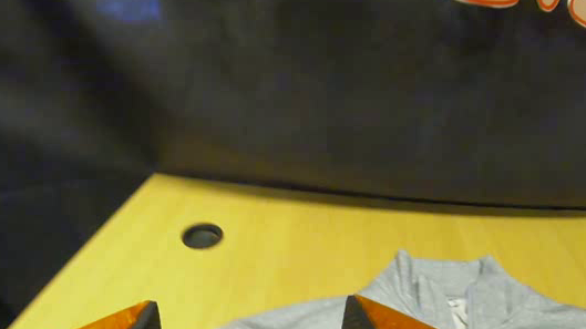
The estimated depth of the yellow wood-grain worktop at (300,258) from the camera is 0.409 metres.
The camera's distance to the point at (156,20) comes out to 0.332 metres.
The actual distance between the yellow wood-grain worktop at (300,258) and the point at (335,151) is close to 0.153 metres.
Straight-line distance, the point at (184,124) to the point at (60,234): 0.292 metres.
In terms of distance to the camera, between the point at (261,279) and the point at (335,151) the larger belongs to the point at (335,151).
